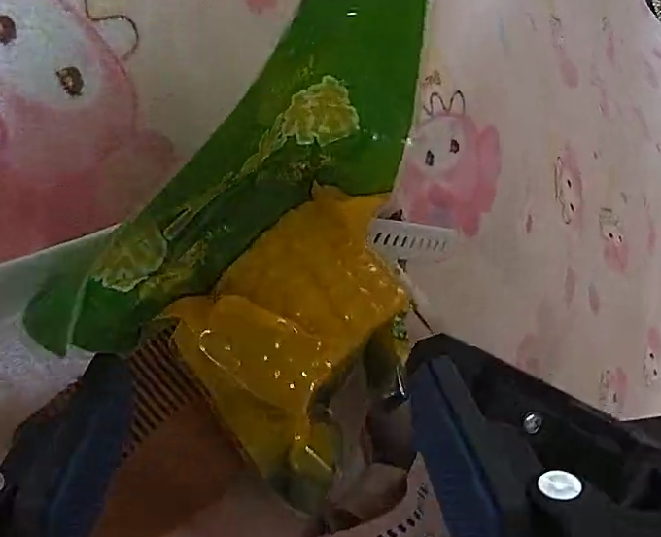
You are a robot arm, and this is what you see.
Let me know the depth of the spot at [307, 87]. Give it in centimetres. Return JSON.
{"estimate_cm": 12}

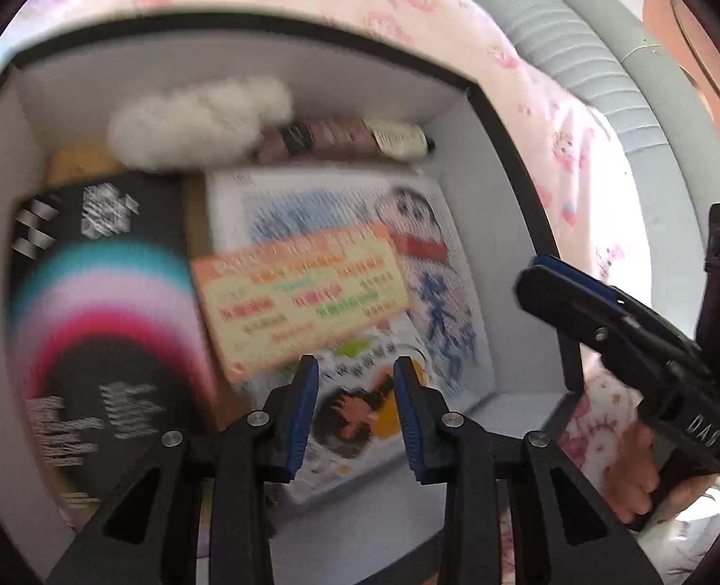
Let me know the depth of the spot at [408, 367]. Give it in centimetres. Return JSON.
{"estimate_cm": 11}

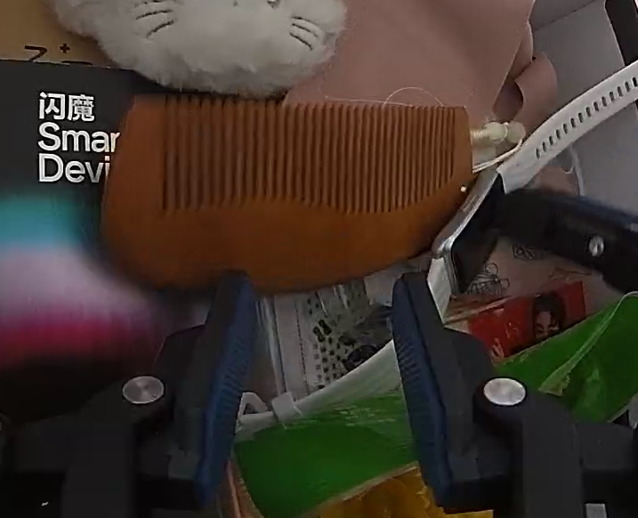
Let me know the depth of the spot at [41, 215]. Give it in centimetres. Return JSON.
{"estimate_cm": 12}

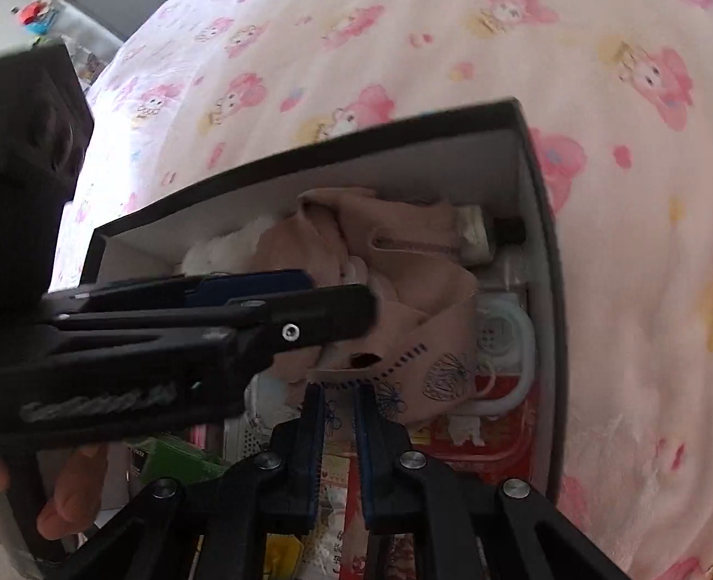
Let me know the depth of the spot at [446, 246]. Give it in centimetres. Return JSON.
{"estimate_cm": 15}

